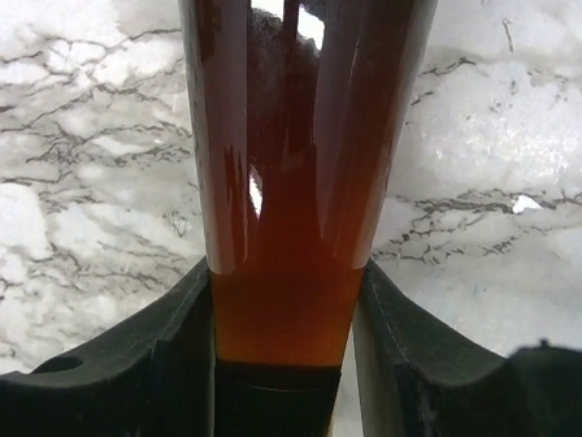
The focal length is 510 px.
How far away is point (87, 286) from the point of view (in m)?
0.203

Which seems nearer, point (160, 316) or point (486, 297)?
point (160, 316)

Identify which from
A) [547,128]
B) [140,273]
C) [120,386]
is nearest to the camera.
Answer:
[120,386]

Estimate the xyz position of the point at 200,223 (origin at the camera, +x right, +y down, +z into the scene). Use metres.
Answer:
(-0.033, 0.002, 0.192)

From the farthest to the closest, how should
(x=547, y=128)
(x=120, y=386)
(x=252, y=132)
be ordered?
(x=547, y=128) → (x=252, y=132) → (x=120, y=386)

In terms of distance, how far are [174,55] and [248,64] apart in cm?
10.3

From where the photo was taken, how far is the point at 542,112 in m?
0.166

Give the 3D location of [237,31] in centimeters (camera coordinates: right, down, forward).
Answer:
(-1.0, -3.4, 9.2)

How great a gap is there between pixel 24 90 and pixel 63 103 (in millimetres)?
17

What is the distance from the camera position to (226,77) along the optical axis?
0.317 ft

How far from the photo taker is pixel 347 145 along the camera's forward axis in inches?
4.13

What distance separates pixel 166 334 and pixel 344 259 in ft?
0.142

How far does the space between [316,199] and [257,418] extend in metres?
0.054

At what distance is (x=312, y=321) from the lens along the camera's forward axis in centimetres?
11.7

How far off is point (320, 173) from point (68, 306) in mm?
144

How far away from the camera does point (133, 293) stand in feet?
0.654

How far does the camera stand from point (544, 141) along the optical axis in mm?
167

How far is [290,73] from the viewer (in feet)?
0.314

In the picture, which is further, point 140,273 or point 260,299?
point 140,273

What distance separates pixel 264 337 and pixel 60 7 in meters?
0.154

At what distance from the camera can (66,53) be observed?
0.194 m

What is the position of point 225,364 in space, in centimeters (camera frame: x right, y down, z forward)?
(-1.5, 3.4, 12.0)

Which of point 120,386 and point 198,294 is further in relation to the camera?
point 198,294
